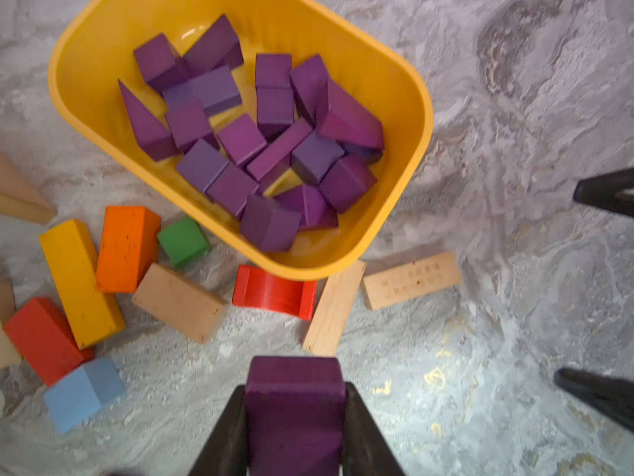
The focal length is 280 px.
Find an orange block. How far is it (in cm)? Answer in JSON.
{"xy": [128, 254], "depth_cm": 20.2}
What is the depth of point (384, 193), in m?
0.192
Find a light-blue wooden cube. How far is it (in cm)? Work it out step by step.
Position in the image: (91, 386)
Endpoints: (69, 373), (96, 413)
Size in the image = √((96 − 69)² + (413 − 373)²) = 48 px
Actual size ≈ 3.0 cm
Depth = focal length × actual size ÷ size in the image = 280 × 3.0 ÷ 48 = 17.5 cm
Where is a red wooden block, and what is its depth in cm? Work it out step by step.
Position in the image: (263, 291)
Endpoints: (235, 284), (314, 300)
Size in the image = √((314 − 235)² + (300 − 284)²) = 81 px
Actual size ≈ 5.8 cm
Depth = focal length × actual size ÷ size in the image = 280 × 5.8 ÷ 81 = 20.0 cm
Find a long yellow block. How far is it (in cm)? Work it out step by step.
Position in the image: (69, 249)
Endpoints: (58, 225), (103, 339)
Size in the image = √((103 − 58)² + (339 − 225)²) = 123 px
Actual size ≈ 9.1 cm
Depth = focal length × actual size ÷ size in the image = 280 × 9.1 ÷ 123 = 20.7 cm
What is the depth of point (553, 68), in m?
0.269
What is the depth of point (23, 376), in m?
0.214
